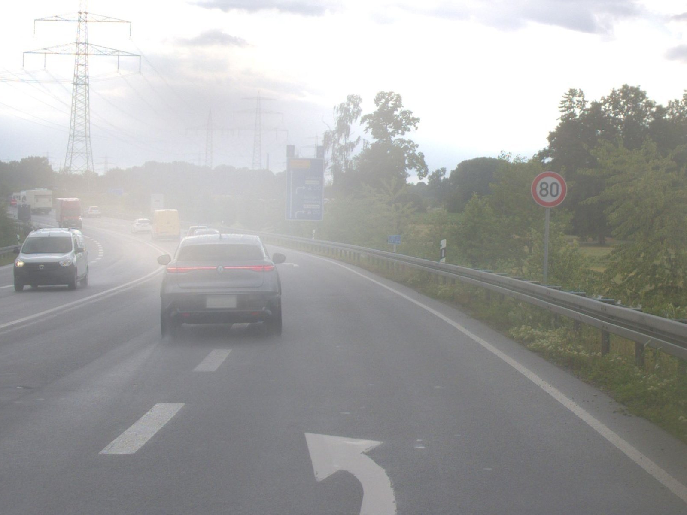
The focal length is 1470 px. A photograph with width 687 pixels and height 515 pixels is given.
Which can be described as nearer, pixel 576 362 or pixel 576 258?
pixel 576 362

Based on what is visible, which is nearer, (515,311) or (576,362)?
(576,362)

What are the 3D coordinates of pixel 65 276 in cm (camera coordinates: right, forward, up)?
(-798, 4237, -53)

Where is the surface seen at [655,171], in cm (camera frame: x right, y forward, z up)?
(931, 4374, 256)

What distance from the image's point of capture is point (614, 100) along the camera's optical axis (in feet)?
79.1

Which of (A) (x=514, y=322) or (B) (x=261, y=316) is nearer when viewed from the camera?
(B) (x=261, y=316)

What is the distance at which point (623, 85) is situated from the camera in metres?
24.2

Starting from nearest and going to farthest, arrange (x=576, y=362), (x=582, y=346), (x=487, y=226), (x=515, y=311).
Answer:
(x=576, y=362)
(x=582, y=346)
(x=515, y=311)
(x=487, y=226)

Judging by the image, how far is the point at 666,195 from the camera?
140 ft

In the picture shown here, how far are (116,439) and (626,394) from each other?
511 centimetres

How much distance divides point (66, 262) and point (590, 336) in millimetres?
26812

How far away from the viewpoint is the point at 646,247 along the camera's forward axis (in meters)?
42.3

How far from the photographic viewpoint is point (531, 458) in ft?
32.4

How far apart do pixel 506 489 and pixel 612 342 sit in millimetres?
9735

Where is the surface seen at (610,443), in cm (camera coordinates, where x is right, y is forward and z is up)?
(188, 1037, -131)

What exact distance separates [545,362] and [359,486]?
8487 mm

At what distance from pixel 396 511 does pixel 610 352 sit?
10666 millimetres

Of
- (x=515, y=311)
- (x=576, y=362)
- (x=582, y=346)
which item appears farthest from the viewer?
(x=515, y=311)

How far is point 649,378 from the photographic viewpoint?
46.3 ft

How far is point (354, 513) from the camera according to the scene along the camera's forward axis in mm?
7831

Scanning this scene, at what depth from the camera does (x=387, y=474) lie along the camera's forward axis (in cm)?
927

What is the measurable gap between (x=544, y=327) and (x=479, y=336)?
6.34 ft

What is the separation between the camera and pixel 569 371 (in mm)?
15747
